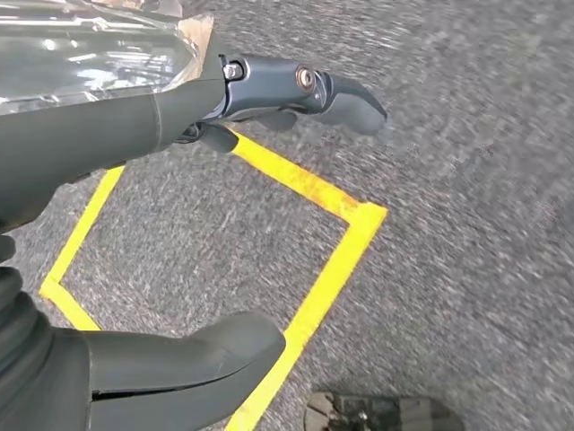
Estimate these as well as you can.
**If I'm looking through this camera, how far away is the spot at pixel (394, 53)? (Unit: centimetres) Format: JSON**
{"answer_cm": 34.9}

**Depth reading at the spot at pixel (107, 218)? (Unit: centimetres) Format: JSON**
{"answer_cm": 43.1}

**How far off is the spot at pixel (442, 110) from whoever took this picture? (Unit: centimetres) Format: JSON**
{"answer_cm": 32.3}

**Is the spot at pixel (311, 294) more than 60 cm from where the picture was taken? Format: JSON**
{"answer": false}

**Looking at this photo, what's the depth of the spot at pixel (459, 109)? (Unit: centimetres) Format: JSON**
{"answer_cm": 31.9}

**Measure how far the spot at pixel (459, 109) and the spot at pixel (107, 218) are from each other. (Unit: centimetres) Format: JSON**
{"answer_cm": 37.3}

